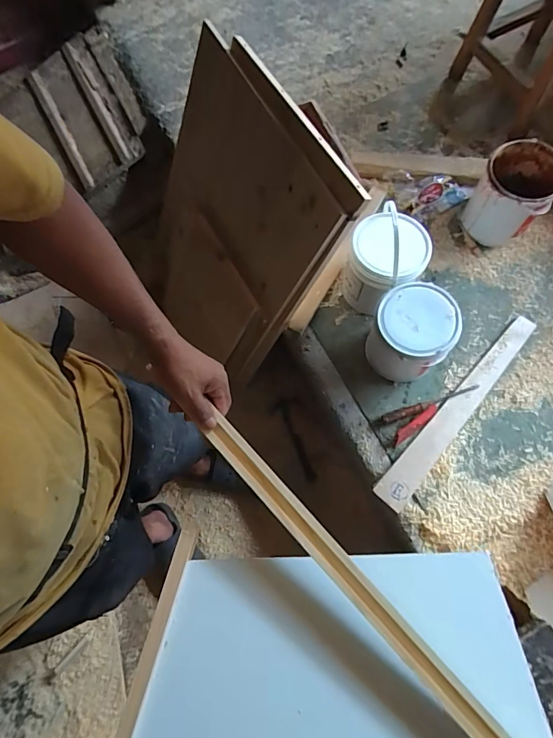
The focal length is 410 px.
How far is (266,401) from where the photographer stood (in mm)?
1367

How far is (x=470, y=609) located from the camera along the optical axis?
1.649 feet

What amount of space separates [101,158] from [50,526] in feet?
5.38

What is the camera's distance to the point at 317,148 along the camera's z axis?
842 millimetres

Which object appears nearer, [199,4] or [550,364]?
[550,364]

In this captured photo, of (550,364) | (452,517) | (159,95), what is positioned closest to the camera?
(452,517)

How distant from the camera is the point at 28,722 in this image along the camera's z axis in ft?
3.59

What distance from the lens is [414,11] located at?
1365mm

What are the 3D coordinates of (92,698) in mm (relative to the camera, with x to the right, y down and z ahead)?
(-496, 890, 1106)

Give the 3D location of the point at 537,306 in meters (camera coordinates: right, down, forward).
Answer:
(0.688, -0.166, 1.084)

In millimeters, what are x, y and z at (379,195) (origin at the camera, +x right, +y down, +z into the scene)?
(305, -515, 1218)

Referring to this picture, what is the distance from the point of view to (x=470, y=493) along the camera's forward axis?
95.5 cm

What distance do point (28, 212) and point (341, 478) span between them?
1128 mm

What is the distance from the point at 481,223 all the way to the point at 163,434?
3.256 feet

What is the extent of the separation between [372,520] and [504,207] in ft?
3.01

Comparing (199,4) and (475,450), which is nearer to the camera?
(475,450)

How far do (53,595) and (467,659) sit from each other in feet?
1.61

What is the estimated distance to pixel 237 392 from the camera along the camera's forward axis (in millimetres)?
1378

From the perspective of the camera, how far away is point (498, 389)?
1.02 metres

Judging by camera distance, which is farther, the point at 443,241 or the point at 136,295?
the point at 443,241

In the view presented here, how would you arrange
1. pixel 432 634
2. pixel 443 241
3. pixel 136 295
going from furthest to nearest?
pixel 443 241
pixel 432 634
pixel 136 295

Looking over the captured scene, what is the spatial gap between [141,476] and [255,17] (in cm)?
181.8

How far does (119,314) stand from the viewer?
449 mm
